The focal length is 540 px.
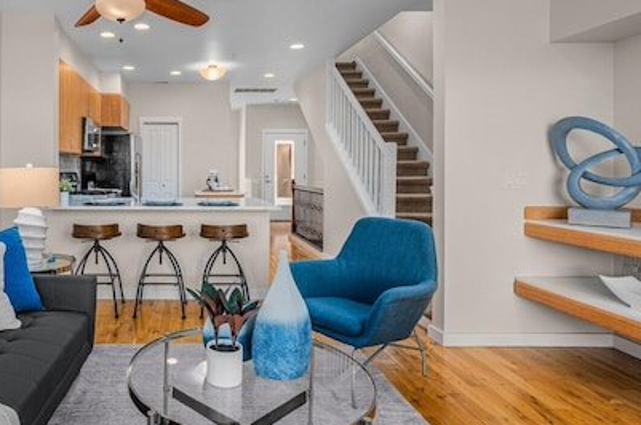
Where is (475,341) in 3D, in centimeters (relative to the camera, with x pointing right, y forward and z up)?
(111, 389, -91)

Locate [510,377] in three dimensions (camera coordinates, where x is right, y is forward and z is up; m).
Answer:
(1.16, 3.32, -1.00)

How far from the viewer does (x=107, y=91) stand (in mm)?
7820

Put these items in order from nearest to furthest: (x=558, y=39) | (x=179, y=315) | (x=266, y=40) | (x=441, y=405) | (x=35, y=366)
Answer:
(x=35, y=366), (x=441, y=405), (x=558, y=39), (x=179, y=315), (x=266, y=40)

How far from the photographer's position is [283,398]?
1.88m

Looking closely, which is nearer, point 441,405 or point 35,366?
point 35,366

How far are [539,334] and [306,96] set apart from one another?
17.7 feet

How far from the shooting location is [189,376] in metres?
2.06

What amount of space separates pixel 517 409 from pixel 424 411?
0.49 meters

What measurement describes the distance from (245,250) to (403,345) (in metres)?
2.06

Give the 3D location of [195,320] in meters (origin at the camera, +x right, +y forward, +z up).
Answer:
(-1.05, 4.63, -0.90)

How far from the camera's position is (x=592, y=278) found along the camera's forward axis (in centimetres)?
386

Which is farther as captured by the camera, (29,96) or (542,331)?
(29,96)

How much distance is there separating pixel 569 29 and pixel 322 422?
10.4ft

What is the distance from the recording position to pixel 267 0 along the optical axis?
455 cm

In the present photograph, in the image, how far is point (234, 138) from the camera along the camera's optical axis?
31.6 feet

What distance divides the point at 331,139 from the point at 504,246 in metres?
3.28

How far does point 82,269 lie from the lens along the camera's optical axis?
5066 mm

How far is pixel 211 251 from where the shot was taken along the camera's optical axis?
533 centimetres

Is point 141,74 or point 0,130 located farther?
point 141,74

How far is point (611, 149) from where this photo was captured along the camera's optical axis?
3.58m

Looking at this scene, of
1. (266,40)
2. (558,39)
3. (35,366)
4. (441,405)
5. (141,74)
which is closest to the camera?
(35,366)

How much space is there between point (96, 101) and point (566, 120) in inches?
238
